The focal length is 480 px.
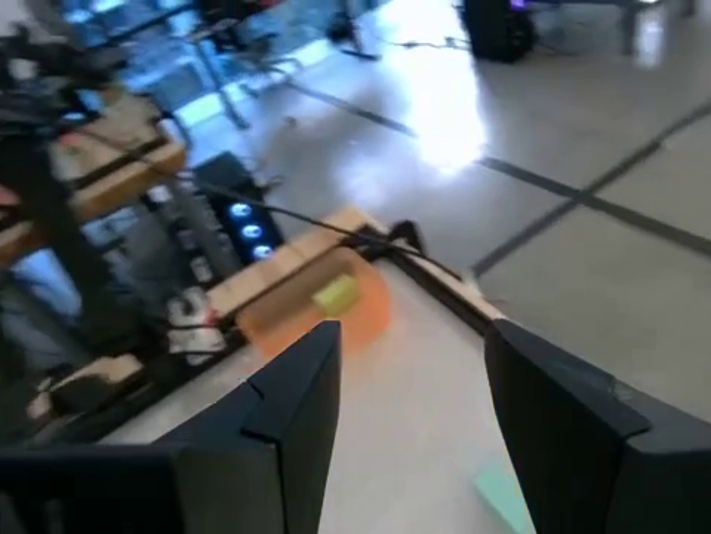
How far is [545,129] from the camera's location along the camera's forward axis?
251.8cm

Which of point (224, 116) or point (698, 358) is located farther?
point (224, 116)

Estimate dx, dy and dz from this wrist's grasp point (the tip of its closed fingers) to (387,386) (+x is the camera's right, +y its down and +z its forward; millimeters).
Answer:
(23, 126, 475)

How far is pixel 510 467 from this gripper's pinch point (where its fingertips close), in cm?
41.0

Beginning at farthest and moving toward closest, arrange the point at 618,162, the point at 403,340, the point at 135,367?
the point at 618,162 > the point at 135,367 > the point at 403,340

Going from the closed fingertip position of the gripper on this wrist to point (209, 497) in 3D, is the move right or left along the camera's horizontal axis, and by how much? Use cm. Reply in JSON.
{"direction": "left", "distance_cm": 2.9}

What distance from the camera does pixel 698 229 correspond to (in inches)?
65.14

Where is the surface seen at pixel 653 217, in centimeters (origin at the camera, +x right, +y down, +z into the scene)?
(114.0, -19.0, 177.5)

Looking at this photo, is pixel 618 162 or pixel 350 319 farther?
pixel 618 162

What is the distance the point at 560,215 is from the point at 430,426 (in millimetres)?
1682

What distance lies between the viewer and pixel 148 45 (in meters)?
3.81

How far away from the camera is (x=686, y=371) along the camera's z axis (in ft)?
4.25

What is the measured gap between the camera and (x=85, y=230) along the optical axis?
60.5 cm

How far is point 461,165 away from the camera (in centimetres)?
254.3

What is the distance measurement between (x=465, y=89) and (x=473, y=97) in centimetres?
17.4

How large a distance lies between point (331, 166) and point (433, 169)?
29.11 inches

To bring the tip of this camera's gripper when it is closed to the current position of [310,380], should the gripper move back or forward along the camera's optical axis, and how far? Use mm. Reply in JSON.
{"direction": "back", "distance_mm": 31}

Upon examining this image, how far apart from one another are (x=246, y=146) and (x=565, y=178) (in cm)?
251.0

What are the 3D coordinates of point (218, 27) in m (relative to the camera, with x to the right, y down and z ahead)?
(-1.102, -1.935, 3.931)

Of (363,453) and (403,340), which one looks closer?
(363,453)

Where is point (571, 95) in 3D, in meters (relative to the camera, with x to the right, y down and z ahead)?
(1.238, -0.982, 2.692)

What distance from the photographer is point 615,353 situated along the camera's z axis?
1417 mm

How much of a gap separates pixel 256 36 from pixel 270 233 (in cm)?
280.5

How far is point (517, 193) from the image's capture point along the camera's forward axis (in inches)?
85.94

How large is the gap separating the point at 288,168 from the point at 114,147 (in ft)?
5.24

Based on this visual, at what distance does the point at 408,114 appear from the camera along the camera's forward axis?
127.35 inches

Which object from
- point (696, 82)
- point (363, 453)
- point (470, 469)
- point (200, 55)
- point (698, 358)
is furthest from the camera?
point (200, 55)
